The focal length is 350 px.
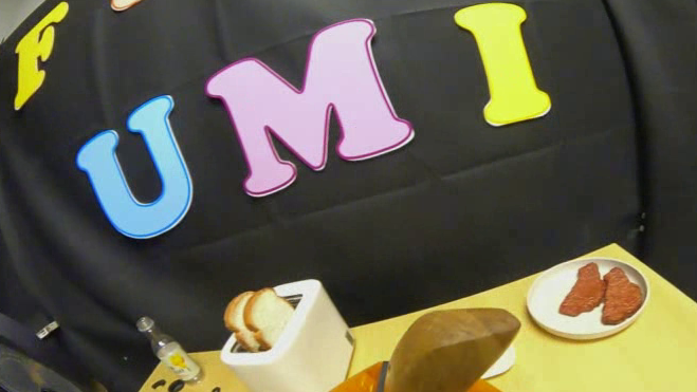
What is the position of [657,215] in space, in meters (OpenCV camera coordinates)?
(0.842, 0.048, 0.640)

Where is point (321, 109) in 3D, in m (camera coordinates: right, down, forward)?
(-0.059, -0.194, 0.650)

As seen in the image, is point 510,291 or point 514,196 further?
point 514,196

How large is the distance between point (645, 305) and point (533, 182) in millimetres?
408

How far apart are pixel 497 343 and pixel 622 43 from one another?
980 millimetres

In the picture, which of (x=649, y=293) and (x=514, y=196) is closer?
(x=649, y=293)

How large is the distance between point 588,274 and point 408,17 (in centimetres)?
67.8

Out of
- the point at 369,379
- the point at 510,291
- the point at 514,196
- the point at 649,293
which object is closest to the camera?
the point at 369,379

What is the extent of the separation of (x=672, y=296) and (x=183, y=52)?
3.539 feet

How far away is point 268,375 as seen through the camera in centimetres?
38.9

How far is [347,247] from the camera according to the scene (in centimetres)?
70.9

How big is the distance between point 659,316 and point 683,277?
551mm

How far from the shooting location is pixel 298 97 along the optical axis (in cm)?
64.6

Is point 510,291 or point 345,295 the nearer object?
point 510,291

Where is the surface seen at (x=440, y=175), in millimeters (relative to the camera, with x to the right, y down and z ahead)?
(188, -48, 675)

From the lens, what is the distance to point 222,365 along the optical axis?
64.3 cm

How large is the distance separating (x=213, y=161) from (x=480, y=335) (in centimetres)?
69.6

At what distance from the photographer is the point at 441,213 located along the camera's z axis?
690 mm

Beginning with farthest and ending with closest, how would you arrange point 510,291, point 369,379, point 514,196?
point 514,196
point 510,291
point 369,379

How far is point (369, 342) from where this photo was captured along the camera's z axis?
0.580m

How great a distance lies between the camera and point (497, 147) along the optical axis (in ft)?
2.171

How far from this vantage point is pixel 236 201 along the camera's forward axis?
0.692 metres

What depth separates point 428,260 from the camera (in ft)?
2.331
